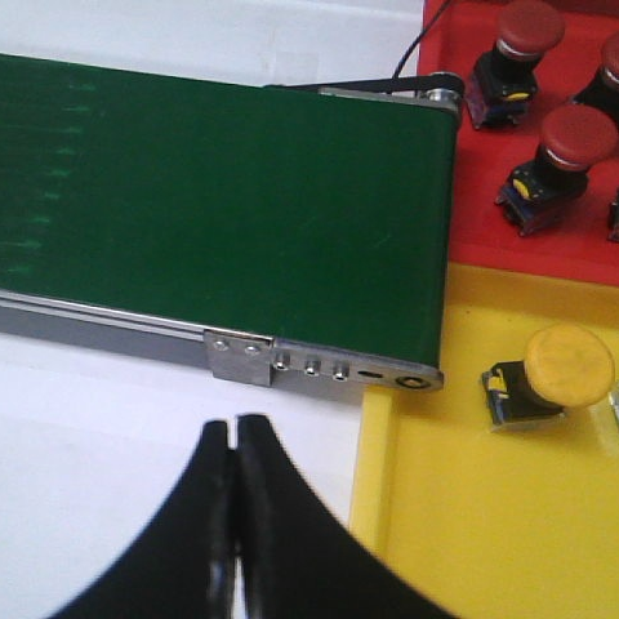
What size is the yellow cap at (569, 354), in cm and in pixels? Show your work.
Actual size ≈ 3.7 cm
Edges: (569, 324), (569, 406)
Apparent size = 406 - 324 = 82 px
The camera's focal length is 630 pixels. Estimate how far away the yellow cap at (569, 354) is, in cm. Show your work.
Distance = focal length × actual size / apparent size = 630 × 3.7 / 82 = 28.4 cm
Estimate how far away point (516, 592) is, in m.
0.313
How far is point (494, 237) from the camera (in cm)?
39.3
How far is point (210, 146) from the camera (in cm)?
34.7
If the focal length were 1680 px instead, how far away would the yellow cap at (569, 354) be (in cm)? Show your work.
Distance = focal length × actual size / apparent size = 1680 × 3.7 / 82 = 75.8 cm
